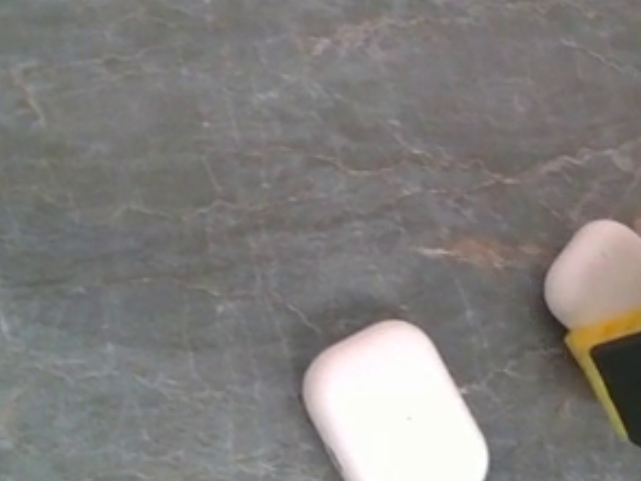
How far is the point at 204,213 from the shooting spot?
0.916 ft

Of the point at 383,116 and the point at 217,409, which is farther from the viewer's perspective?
the point at 383,116

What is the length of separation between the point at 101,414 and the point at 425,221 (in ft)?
0.405

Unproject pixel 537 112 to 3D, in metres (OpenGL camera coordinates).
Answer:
(0.086, 0.050, -0.333)

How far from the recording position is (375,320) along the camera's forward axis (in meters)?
0.283

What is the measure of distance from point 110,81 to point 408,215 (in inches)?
4.19

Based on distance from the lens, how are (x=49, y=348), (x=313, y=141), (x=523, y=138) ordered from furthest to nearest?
(x=523, y=138) → (x=313, y=141) → (x=49, y=348)

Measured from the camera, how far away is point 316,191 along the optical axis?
293mm

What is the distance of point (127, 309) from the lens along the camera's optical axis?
0.859 feet

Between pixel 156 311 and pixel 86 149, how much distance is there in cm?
5.5

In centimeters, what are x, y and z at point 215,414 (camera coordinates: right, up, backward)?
(-3.0, -5.1, -25.8)

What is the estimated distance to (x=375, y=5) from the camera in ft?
1.076

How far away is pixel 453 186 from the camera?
0.309 m

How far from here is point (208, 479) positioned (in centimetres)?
25.1

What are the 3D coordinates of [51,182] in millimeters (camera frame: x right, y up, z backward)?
(-79, 17, -269)

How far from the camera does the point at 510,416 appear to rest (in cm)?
28.3

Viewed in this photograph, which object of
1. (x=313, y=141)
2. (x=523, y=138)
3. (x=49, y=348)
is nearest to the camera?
(x=49, y=348)

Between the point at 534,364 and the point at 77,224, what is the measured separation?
15.6cm

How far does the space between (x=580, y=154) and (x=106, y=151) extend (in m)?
0.177

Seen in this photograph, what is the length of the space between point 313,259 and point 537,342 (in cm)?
8.4

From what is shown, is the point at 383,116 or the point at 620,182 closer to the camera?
the point at 383,116

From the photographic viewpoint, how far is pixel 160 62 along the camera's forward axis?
0.294 m

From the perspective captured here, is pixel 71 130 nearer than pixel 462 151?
Yes
